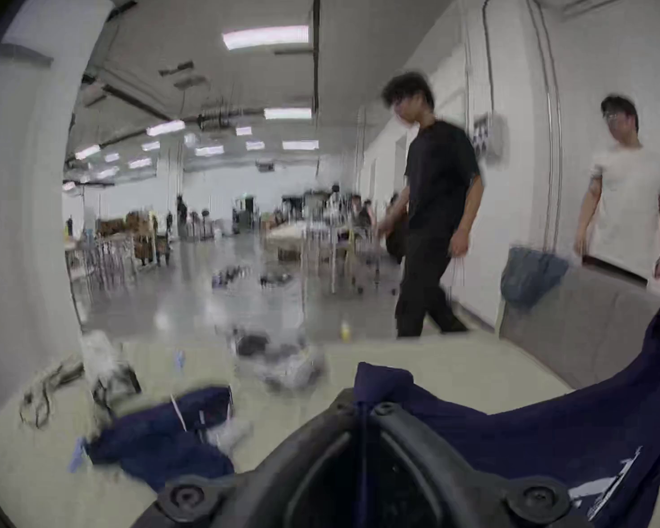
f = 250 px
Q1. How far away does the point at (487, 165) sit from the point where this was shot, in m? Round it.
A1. 1.89 metres

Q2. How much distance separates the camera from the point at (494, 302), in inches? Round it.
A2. 71 inches

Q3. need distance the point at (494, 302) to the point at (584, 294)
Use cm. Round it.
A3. 147 centimetres

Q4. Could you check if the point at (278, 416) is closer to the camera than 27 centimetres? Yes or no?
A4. no

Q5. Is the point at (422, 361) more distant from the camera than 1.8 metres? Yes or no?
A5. no

